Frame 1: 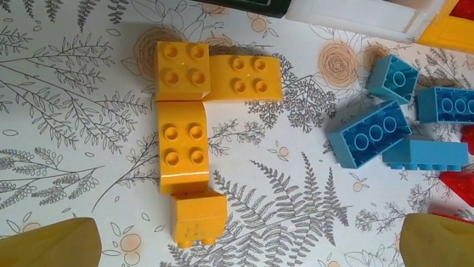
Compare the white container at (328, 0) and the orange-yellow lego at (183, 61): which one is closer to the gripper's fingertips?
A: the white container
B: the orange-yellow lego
B
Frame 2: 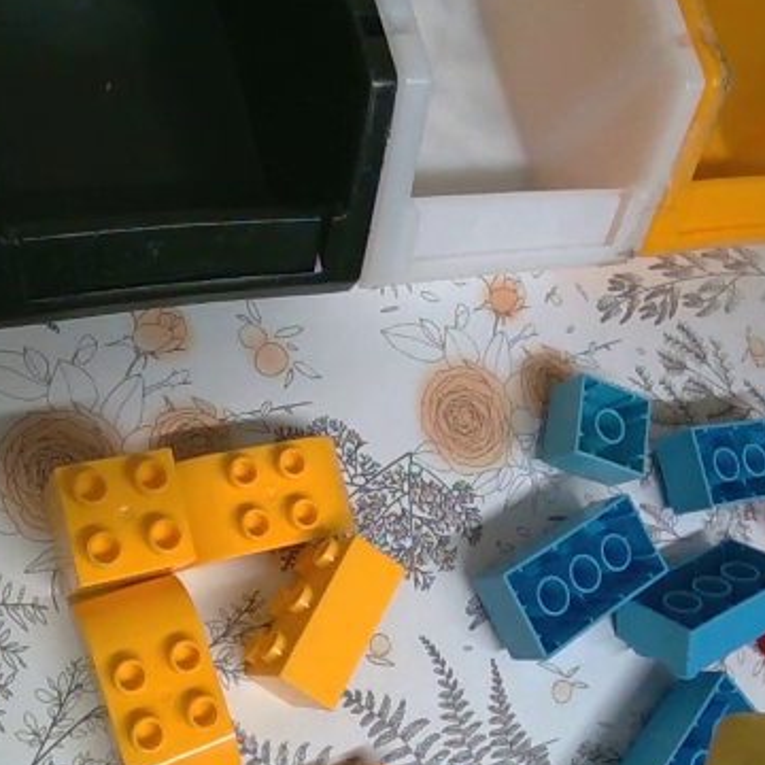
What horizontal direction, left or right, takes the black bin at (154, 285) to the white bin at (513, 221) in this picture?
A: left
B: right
B
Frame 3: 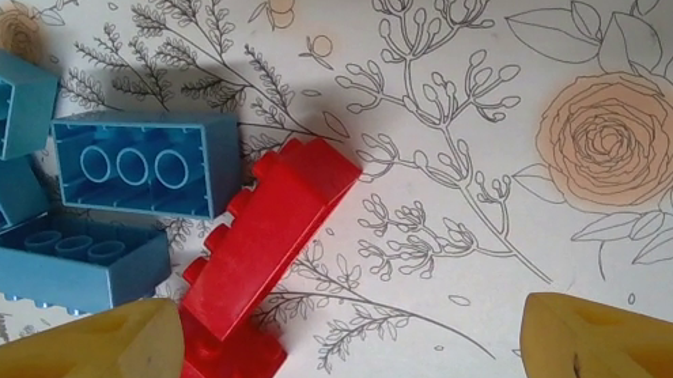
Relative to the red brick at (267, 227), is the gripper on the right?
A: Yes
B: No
A
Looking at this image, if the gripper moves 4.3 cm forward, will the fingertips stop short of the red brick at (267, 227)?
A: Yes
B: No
A
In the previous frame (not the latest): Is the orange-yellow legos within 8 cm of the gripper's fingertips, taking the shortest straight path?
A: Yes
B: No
B
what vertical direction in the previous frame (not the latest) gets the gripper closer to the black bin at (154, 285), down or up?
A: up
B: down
A
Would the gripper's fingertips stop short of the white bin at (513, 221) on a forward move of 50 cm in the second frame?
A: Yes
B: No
B
